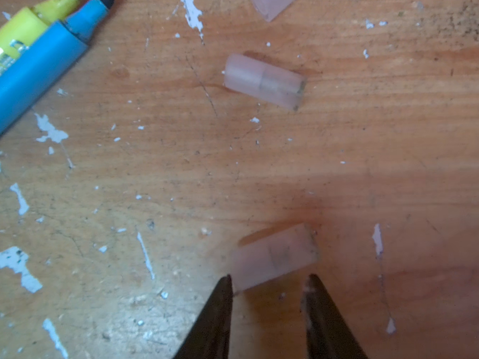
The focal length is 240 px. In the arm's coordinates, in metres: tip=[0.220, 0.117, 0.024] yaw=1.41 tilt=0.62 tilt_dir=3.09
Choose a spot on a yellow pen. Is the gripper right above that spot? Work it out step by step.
Yellow pen: pixel (2, 48)
Going straight down, the gripper lands at: (268, 277)
Offset right in the image ≈ -0.121 m
Offset up in the image ≈ 0.096 m
Image right, in the arm's axes = (cos(yaw), sin(yaw)) = (cos(1.41), sin(1.41)) = (0.160, 0.987)
Image up, in the arm's axes = (-sin(yaw), cos(yaw)) = (-0.987, 0.160)
Move = offset right × image right + offset up × image up = -0.121 × (0.160, 0.987) + 0.096 × (-0.987, 0.160) = (-0.114, -0.104) m
Goal = tip + move = (0.220, 0.117) + (-0.114, -0.104) = (0.106, 0.013) m
Distance to move = √((-0.114)² + (-0.104)²) = 0.154 m
Lined up (within 0.02 m)? 0.154 ≥ 0.02, so no
